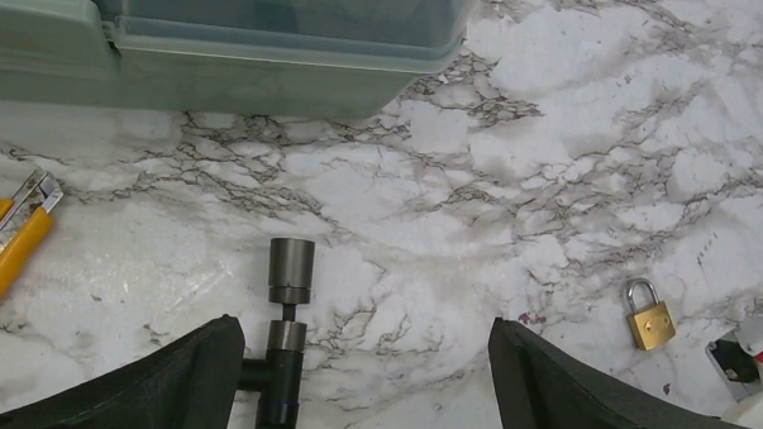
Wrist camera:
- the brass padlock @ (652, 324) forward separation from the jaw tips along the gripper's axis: 15 cm.
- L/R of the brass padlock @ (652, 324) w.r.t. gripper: Right.
